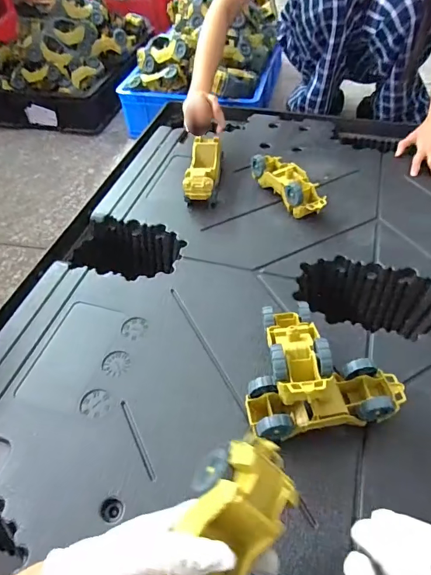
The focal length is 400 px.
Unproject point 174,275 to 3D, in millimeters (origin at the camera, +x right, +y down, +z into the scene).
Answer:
(-66, -19, 640)

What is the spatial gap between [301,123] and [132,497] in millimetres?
826

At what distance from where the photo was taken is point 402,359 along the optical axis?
52.5 centimetres

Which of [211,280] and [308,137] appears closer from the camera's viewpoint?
[211,280]

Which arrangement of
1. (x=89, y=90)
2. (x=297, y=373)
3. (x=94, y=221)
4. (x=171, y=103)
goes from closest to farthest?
(x=297, y=373) → (x=94, y=221) → (x=171, y=103) → (x=89, y=90)

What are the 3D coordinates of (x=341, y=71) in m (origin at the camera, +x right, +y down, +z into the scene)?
(0.306, -0.523, 0.971)

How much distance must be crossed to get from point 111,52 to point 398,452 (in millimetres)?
1275

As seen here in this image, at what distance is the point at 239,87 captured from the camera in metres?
0.979

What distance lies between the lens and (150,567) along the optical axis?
0.814 feet

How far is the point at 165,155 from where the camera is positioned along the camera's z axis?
0.860m

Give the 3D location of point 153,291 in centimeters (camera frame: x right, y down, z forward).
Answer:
(-9.6, 0.6, 62.1)

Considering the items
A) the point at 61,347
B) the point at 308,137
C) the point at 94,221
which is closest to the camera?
the point at 61,347

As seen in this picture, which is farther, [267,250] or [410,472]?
[267,250]

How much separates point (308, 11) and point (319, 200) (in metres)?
0.455

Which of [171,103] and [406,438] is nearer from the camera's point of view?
[406,438]

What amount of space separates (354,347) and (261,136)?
556mm

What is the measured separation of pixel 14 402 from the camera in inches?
20.20

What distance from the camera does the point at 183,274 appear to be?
2.103 ft

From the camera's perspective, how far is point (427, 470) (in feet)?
1.451

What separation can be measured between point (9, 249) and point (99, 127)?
511mm

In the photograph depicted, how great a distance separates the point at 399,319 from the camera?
66.1 cm

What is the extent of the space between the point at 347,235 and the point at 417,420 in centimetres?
32.0

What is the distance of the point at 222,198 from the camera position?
0.761 metres
